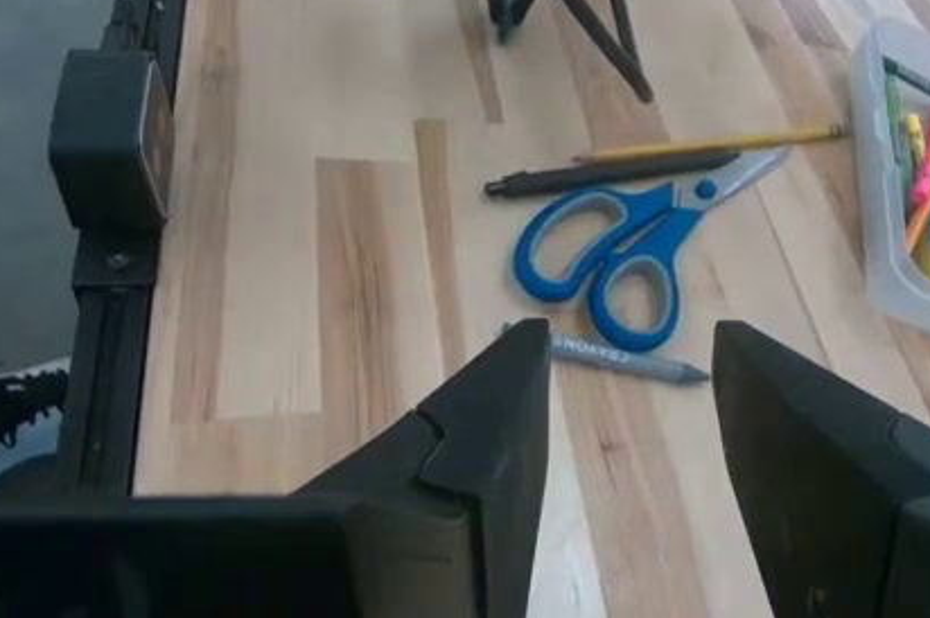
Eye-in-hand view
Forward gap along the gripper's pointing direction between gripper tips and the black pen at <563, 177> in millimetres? The gripper's remaining advance to be level with the black pen at <563, 177> is 227 millimeters.
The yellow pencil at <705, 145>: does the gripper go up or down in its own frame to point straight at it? For pointing at the yellow pencil at <705, 145>, the required vertical shift in the gripper frame is down.
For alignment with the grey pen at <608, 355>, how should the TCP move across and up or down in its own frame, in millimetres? Aligning the claw with the grey pen at <608, 355> in the gripper frame takes 7 millimeters right and 97 millimeters down.
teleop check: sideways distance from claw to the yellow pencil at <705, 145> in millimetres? The left-right offset of the yellow pencil at <705, 145> with respect to the end effector is 63 millimeters right.
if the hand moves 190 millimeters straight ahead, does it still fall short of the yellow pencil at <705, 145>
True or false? true
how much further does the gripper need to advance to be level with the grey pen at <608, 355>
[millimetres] Depth-wise, along the approach, the grey pen at <608, 355> lies in front of the fingers by 159 millimeters.
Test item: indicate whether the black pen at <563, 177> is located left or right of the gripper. From the hand's current position, the black pen at <563, 177> is to the left.
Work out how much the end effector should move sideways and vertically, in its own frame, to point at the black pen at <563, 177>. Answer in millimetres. To center the black pen at <563, 177> on the tool axis, the gripper moves 12 millimeters left and 44 millimeters down.
